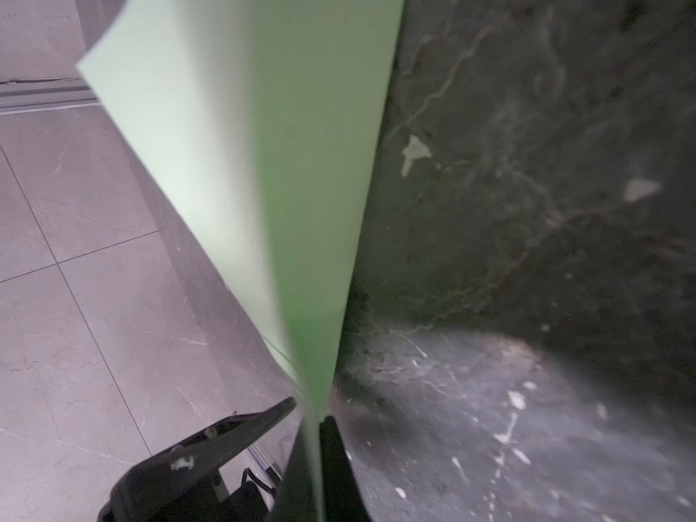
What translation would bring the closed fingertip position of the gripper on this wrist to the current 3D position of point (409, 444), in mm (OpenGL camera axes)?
(38, -30, -47)

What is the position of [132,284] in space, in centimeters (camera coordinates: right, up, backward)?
(-45.9, -4.7, -58.0)

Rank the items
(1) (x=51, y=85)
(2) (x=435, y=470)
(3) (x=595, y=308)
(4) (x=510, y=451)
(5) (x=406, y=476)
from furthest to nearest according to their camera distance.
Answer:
(1) (x=51, y=85) > (5) (x=406, y=476) > (2) (x=435, y=470) > (4) (x=510, y=451) > (3) (x=595, y=308)

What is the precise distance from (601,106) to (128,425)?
2.581 ft

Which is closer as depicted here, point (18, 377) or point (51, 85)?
point (18, 377)

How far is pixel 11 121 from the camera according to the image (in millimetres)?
483

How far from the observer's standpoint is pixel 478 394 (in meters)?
0.100

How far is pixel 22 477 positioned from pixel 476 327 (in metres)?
0.800

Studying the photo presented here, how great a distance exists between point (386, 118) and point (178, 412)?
2.462ft

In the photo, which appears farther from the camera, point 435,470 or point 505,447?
point 435,470

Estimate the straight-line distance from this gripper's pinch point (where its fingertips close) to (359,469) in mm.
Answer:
135

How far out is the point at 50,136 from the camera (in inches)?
20.33

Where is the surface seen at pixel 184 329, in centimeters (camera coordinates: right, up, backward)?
(-37.5, -14.7, -63.4)

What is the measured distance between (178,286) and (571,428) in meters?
0.709

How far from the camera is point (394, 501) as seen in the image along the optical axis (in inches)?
6.90

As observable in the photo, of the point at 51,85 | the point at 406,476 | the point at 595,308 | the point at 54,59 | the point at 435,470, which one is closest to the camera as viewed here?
the point at 595,308

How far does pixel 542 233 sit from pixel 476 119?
28 mm

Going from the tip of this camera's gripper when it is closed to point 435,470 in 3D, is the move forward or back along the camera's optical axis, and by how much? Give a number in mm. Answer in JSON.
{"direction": "forward", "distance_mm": 39}

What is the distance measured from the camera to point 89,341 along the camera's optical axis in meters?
0.530

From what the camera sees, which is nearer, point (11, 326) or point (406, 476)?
point (406, 476)

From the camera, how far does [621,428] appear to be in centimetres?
7.2

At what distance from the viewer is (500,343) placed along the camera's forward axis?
87 mm

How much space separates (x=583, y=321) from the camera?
0.229 ft

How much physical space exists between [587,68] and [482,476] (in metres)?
0.120

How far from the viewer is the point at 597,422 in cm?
7.6

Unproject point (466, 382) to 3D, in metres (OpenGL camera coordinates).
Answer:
(0.039, -0.038, -0.102)

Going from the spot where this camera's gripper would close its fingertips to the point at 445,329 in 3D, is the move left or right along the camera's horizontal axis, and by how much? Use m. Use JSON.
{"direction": "right", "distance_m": 0.042}
